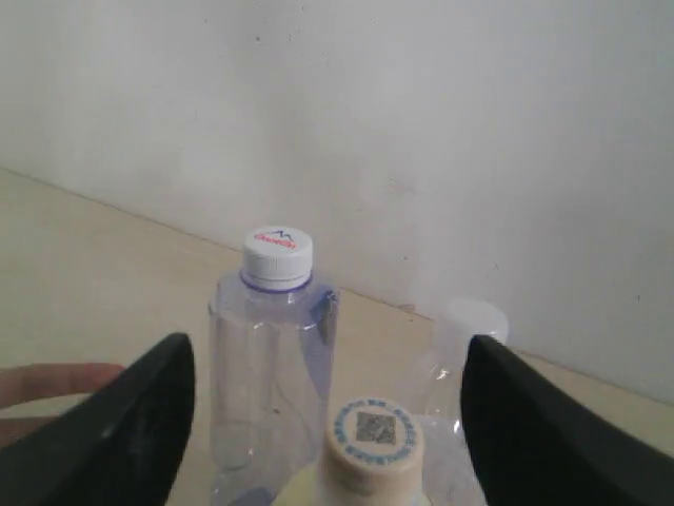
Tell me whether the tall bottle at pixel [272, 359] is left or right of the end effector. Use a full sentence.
The side of the gripper that the tall bottle at pixel [272, 359] is on is the left.
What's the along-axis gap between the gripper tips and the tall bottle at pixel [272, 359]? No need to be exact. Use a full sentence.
The forward offset of the tall bottle at pixel [272, 359] from the gripper's fingertips along the approach axis is 10 centimeters.
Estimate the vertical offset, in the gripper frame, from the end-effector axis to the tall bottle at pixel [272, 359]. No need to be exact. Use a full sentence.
For the arm to point straight at the tall bottle at pixel [272, 359], its up/down shift in the tool frame is 7 centimeters down.
